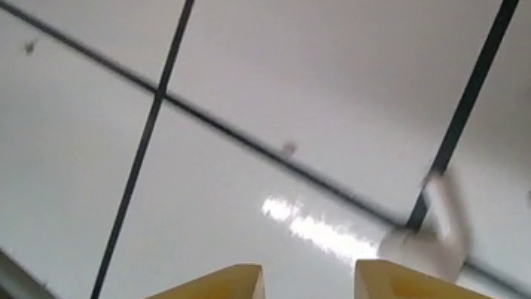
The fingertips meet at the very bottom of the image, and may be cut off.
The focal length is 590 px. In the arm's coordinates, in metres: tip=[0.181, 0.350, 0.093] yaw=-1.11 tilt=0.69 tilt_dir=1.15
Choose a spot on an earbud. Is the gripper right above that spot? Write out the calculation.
Earbud: at (441, 226)
Spot straight below the gripper: (443, 209)
Offset right in the picture ≈ -0.001 m
Offset up in the picture ≈ -0.004 m
Picture right, in the arm's axes = (cos(yaw), sin(yaw)) = (cos(-1.11), sin(-1.11)) = (0.445, -0.896)
Picture up, in the arm's axes = (-sin(yaw), cos(yaw)) = (0.896, 0.445)
Move = offset right × picture right + offset up × picture up = -0.001 × (0.445, -0.896) + (-0.004) × (0.896, 0.445) = (-0.004, -0.001) m
New position = tip + move = (0.181, 0.350) + (-0.004, -0.001) = (0.177, 0.349) m
Distance to move = √((-0.004)² + (-0.001)²) = 0.004 m
Lined up (within 0.02 m)? 0.004 < 0.02, so yes
